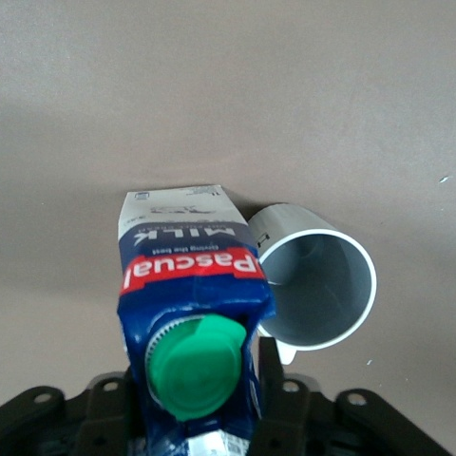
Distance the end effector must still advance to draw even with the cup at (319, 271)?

approx. 15.0 cm

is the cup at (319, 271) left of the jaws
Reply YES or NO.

NO

